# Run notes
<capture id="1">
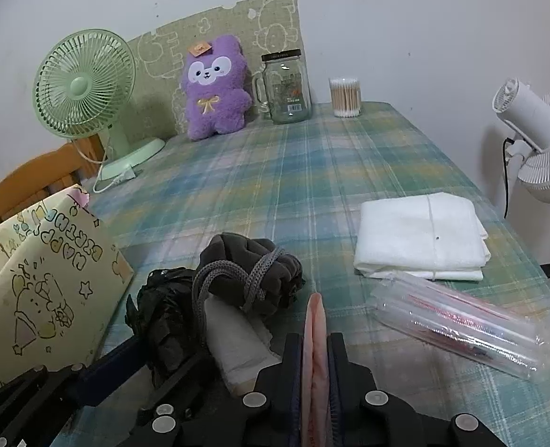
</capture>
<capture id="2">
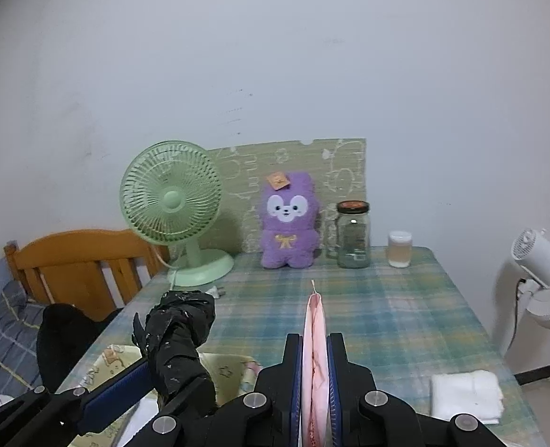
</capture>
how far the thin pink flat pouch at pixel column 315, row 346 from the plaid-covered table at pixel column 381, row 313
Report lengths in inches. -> 16.0
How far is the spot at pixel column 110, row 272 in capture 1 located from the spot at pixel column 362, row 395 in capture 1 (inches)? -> 8.4
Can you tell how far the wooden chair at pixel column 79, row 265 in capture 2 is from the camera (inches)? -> 34.5
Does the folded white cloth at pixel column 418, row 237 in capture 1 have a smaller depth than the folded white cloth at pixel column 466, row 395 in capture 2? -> Yes
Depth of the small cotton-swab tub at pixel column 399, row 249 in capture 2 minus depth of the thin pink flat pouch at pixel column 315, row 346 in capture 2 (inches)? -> 19.5
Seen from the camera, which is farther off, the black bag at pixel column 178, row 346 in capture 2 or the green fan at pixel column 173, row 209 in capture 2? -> green fan
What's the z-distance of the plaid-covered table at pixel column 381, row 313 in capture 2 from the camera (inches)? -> 18.1
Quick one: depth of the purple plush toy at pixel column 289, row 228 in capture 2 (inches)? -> 25.6
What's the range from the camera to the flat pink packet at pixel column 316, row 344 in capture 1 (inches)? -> 4.2
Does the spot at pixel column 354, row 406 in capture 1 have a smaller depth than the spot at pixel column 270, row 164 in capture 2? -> Yes
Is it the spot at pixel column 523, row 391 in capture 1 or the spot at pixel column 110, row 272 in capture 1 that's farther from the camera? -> spot at pixel column 110, row 272 in capture 1
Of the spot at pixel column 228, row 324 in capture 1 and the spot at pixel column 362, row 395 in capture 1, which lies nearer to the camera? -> spot at pixel column 362, row 395 in capture 1
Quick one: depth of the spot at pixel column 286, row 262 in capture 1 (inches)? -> 6.5
